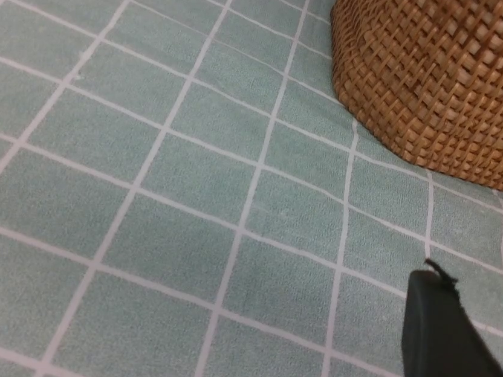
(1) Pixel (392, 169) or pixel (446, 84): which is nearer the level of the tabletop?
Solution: Pixel (392, 169).
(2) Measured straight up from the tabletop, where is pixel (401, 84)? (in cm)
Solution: About 3.6 cm.
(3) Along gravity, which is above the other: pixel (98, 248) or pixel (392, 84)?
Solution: Pixel (392, 84).
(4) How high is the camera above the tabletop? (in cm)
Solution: About 18.7 cm.
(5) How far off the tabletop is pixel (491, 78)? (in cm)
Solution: About 6.8 cm.
